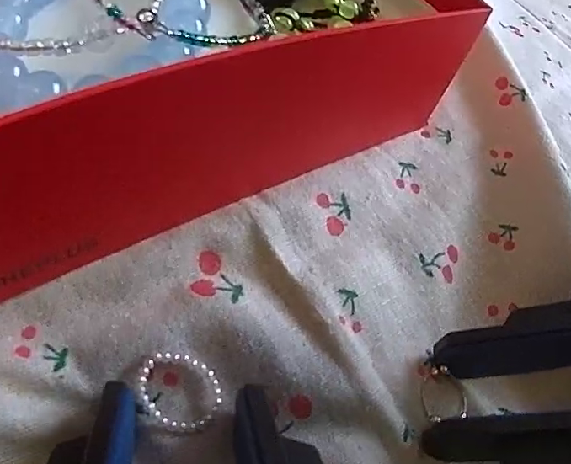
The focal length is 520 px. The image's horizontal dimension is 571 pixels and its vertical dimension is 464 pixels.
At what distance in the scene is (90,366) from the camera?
0.111 meters

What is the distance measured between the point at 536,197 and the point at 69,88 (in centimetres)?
16.5

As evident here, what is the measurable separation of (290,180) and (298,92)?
0.129 feet

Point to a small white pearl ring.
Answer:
(178,395)

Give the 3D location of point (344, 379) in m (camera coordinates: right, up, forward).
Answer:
(0.016, -0.037, 0.128)

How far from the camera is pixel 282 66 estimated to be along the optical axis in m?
0.109

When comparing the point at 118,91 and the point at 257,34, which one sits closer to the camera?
the point at 118,91

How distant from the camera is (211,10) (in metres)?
0.139

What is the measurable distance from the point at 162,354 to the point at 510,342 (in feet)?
0.304

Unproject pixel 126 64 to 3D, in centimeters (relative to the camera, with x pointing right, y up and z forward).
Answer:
(-3.3, 3.7, 10.6)

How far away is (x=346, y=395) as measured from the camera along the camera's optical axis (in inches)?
4.96

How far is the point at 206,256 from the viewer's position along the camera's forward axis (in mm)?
136

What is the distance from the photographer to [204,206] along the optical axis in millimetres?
137

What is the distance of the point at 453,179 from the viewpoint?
0.182 metres

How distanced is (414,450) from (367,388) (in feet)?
0.068

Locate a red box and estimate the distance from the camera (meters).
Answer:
(170, 162), 0.112 meters

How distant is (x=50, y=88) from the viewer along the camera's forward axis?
98 mm

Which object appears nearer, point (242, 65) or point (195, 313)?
point (242, 65)
